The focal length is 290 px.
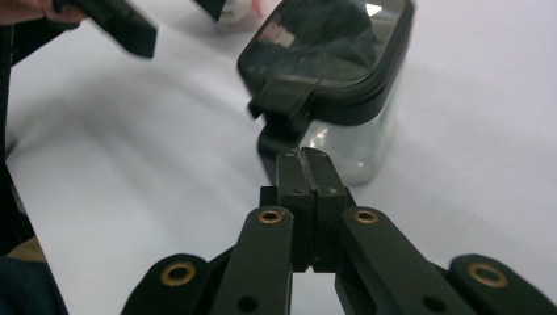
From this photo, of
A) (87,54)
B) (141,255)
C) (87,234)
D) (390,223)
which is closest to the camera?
(390,223)

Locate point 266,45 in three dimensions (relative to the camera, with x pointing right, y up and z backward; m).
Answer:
(-0.006, 0.057, -0.144)

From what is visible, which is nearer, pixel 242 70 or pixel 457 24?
pixel 242 70

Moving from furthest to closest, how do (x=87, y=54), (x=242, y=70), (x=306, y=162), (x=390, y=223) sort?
(x=87, y=54) > (x=242, y=70) > (x=306, y=162) > (x=390, y=223)

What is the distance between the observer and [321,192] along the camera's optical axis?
0.254 ft

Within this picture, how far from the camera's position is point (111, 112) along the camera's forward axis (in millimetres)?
296

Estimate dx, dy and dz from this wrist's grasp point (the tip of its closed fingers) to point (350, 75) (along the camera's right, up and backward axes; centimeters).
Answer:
(2.2, 4.2, -1.2)

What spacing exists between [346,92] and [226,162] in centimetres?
12.8

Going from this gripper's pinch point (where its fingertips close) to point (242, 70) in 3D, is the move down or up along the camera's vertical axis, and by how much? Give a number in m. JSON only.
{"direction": "up", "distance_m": 0.049}

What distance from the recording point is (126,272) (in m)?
0.195

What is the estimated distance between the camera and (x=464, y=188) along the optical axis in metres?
0.167

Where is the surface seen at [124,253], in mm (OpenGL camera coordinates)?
(-110, -70, -203)

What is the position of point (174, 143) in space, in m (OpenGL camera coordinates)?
(-0.091, 0.012, -0.249)

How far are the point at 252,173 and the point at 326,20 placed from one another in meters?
0.114

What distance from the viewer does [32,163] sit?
0.935 ft

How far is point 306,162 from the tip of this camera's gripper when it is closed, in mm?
16

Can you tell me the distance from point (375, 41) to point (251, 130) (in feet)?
0.413

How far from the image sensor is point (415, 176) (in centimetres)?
17.8

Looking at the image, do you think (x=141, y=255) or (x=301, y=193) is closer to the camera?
(x=301, y=193)

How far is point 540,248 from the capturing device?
0.464ft

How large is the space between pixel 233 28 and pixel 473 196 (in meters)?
0.275

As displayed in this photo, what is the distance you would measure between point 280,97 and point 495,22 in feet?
0.750

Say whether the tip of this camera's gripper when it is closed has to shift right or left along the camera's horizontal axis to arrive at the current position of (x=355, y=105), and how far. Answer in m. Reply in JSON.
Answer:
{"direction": "right", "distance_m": 0.024}

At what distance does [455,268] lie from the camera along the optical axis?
56 millimetres

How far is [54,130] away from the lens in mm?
305

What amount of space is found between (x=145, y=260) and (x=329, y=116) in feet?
0.538

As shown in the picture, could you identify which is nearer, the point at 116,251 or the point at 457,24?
the point at 116,251
